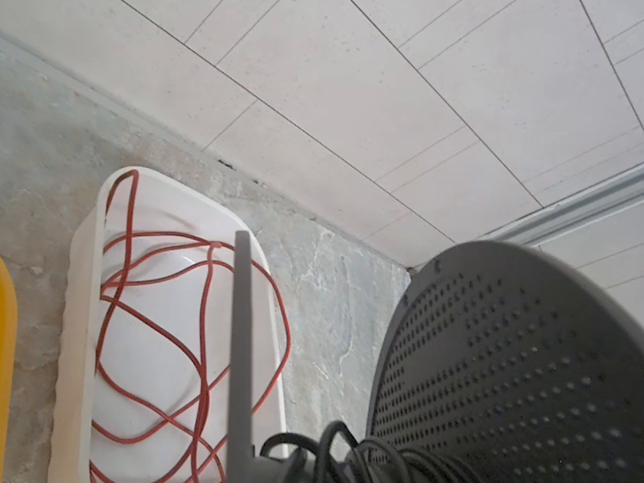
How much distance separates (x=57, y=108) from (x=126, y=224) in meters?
0.108

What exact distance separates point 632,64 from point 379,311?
361 millimetres

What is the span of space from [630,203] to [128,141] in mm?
652

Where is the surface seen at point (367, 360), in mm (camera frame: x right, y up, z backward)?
(49, -137, -634)

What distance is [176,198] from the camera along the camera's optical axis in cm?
38.7

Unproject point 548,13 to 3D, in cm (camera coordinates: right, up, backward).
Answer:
(19.4, 18.8, -52.2)

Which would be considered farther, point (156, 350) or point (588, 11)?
point (588, 11)

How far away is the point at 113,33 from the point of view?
43.0 cm

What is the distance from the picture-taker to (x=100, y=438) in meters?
0.311

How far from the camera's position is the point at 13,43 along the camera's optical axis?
401mm

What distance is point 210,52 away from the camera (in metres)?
0.471

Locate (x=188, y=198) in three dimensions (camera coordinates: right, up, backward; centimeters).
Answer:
(-10.6, 3.0, -39.1)

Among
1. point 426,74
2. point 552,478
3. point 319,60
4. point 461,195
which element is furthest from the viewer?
point 461,195

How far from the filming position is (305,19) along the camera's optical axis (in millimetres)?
469

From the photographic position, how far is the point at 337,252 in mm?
679

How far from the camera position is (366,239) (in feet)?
2.615

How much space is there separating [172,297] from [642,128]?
1.914ft

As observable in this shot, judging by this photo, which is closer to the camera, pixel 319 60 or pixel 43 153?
pixel 43 153

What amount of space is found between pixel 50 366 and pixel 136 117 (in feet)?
0.853

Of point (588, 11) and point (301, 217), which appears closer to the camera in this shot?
point (588, 11)

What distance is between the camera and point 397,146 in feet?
2.081

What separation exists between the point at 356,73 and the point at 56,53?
0.930 ft

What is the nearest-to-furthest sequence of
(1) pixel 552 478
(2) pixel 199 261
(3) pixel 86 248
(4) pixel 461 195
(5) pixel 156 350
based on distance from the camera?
(1) pixel 552 478 → (3) pixel 86 248 → (5) pixel 156 350 → (2) pixel 199 261 → (4) pixel 461 195
